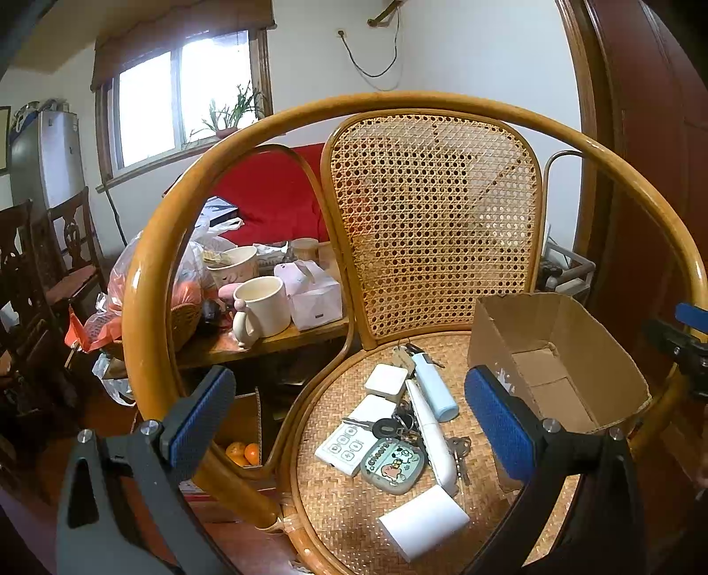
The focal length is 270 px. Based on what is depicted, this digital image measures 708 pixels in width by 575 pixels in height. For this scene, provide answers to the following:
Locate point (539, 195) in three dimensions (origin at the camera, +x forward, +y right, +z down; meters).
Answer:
(0.369, 0.328, -0.164)

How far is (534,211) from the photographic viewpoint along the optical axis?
377mm

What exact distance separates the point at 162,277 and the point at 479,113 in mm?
497

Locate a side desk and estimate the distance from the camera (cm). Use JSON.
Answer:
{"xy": [275, 340], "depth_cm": 48.1}

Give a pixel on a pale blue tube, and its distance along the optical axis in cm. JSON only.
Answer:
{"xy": [435, 387], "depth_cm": 31.3}

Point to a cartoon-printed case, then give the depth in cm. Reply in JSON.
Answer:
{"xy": [391, 459], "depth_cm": 22.6}

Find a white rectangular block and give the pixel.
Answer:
(422, 521)

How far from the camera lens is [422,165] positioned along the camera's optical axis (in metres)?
0.387

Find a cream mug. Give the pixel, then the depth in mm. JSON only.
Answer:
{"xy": [261, 308], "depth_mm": 459}

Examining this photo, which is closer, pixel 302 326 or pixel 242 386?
pixel 302 326

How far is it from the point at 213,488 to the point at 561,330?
0.464 metres

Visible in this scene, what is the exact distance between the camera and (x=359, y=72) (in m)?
1.606

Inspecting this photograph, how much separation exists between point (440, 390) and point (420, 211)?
26.1 cm

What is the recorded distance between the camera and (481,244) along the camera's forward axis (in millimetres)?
409

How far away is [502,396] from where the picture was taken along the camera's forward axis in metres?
0.080

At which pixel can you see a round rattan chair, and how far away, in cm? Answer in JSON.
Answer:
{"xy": [433, 230], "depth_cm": 40.5}

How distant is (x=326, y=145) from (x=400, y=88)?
1.951 m

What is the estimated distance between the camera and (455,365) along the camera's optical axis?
0.382 m

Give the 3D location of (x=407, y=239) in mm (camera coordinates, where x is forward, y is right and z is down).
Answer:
(412, 88, -77)

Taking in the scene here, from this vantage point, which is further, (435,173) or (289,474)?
(435,173)

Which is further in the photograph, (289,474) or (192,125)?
(192,125)

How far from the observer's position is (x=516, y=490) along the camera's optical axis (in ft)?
0.591

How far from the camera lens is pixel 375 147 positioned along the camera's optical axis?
1.229ft
